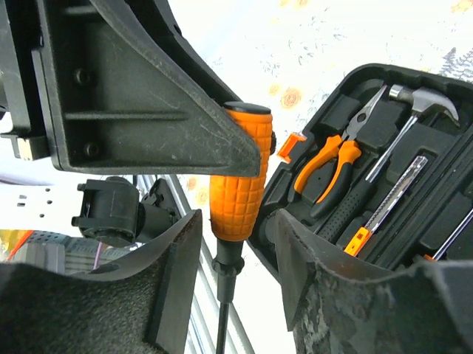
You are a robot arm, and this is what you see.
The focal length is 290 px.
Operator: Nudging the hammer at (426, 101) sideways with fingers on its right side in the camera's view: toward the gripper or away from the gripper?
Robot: Toward the gripper
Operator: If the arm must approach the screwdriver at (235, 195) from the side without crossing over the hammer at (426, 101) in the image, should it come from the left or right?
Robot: Left
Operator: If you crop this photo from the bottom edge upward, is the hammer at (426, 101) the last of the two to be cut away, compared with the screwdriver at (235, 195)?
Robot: Yes
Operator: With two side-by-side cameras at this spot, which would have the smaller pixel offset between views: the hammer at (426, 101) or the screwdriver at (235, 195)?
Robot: The hammer
